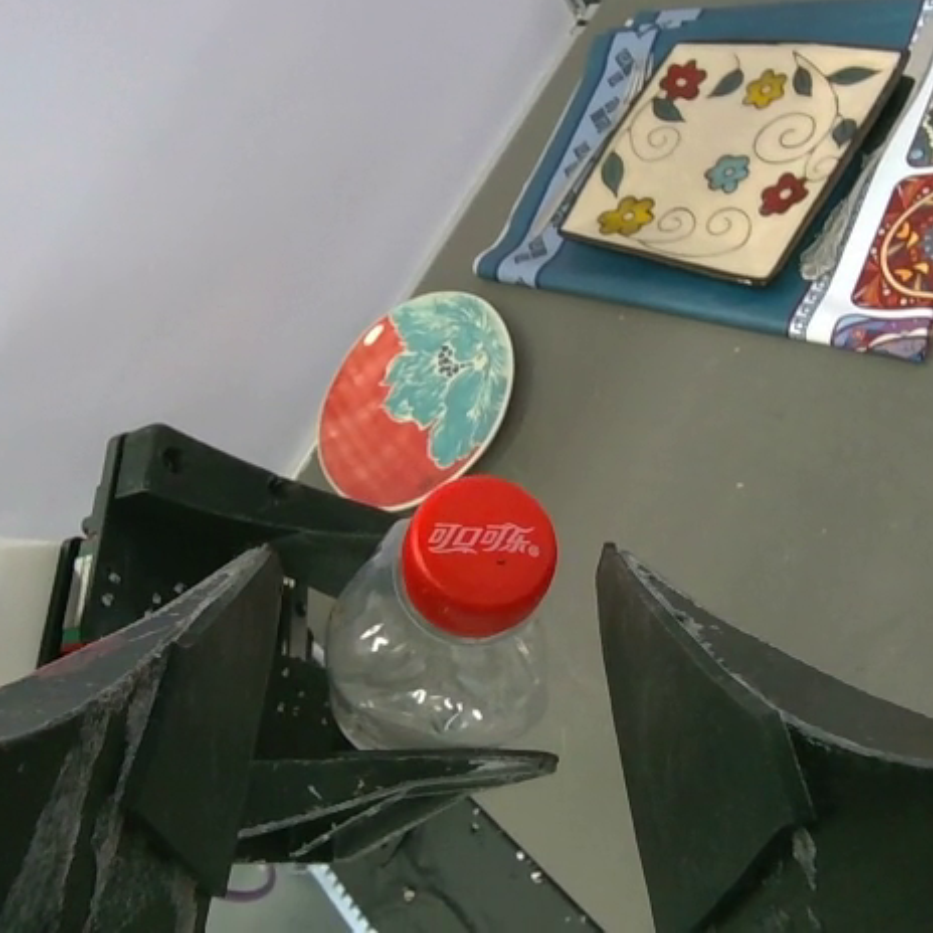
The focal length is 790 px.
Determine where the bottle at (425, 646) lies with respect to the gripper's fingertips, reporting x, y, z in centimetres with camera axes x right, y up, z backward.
(-0.4, -2.4, -3.3)
